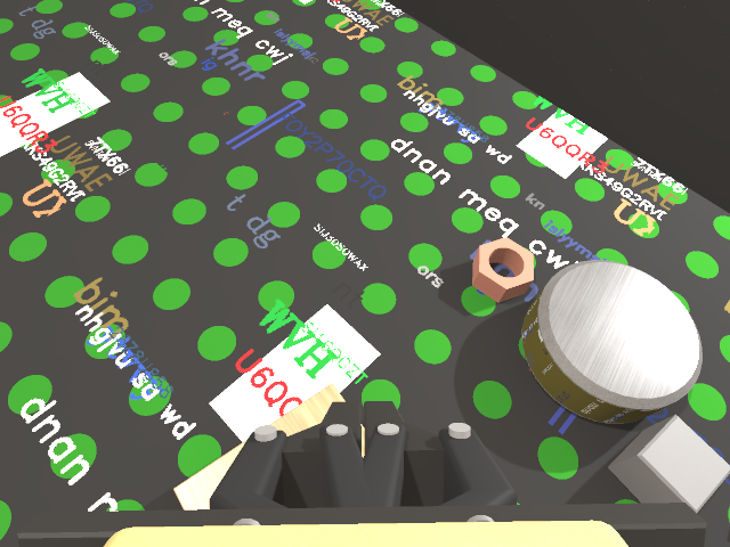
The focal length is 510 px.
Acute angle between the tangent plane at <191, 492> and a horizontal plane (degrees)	0 deg
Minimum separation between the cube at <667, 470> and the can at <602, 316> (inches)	0.2 in
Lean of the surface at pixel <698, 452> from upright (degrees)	90 deg
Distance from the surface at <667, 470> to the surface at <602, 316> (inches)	3.0 in
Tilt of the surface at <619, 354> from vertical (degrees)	90 deg
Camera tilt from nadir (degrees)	31 deg
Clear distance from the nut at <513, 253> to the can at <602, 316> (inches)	0.3 in
